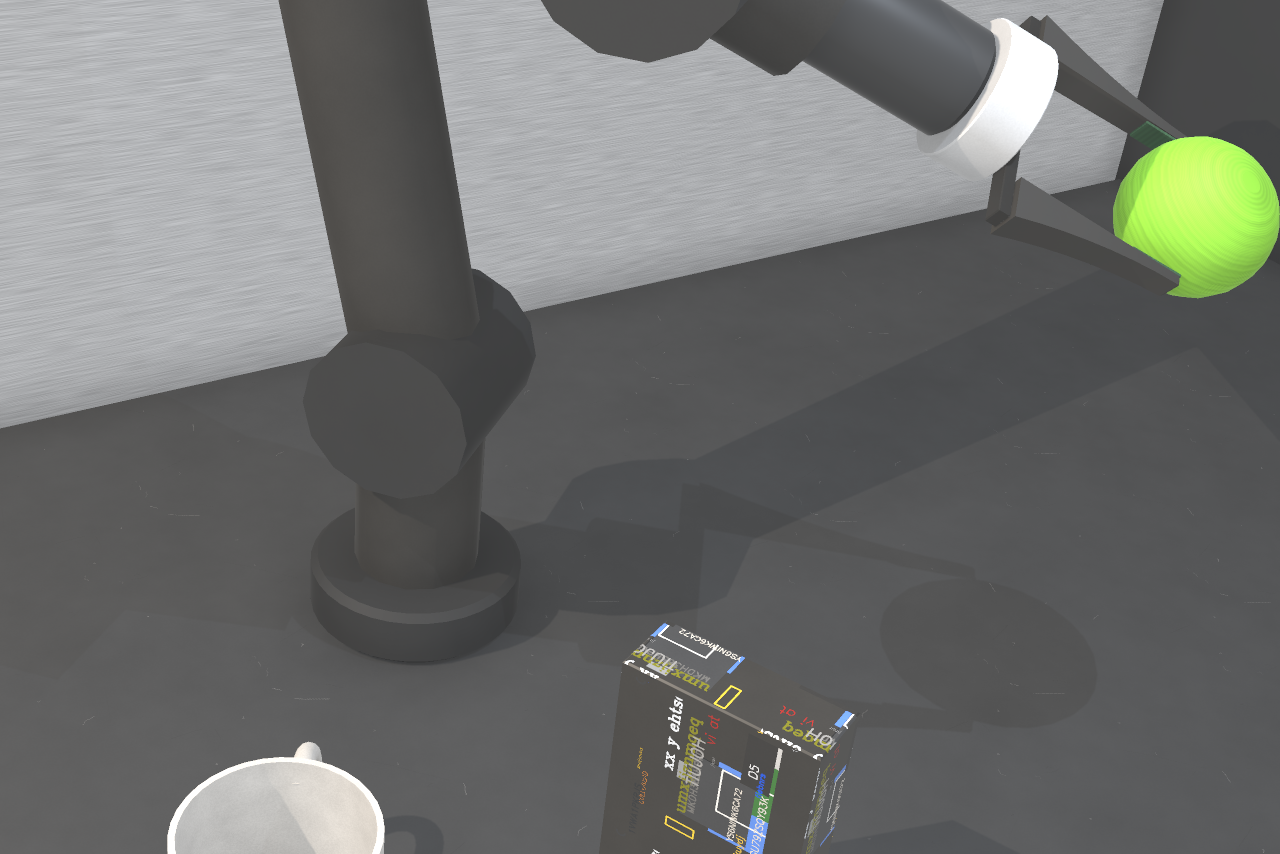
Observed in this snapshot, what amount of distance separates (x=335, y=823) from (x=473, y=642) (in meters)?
0.199

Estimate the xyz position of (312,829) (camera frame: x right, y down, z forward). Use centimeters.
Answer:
(-15.0, 18.4, 77.3)

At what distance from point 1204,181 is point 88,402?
0.744 metres

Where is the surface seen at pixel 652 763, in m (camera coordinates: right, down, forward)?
(0.005, 0.145, 0.729)

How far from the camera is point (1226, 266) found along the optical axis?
71.3 cm

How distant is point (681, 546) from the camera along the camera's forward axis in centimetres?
106.4

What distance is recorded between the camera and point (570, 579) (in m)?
1.024

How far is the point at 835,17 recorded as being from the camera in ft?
2.140

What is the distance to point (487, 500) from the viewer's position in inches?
42.70

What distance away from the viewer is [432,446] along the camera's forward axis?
86.9 cm

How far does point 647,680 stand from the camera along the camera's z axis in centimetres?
70.9

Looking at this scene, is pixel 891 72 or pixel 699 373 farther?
pixel 699 373

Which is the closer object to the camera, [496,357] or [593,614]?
[496,357]

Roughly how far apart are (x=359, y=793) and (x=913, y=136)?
0.895m

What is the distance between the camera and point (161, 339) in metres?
1.137

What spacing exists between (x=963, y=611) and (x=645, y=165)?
0.454 meters

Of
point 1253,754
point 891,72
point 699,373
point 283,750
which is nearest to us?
point 891,72

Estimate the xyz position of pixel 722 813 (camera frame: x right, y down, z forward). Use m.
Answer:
(0.035, 0.164, 0.718)

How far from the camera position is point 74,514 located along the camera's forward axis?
102.9 cm

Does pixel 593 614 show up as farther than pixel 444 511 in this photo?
Yes

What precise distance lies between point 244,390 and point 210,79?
219 millimetres

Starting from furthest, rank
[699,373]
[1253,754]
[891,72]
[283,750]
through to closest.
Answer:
[699,373]
[1253,754]
[283,750]
[891,72]

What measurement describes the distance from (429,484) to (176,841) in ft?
0.780
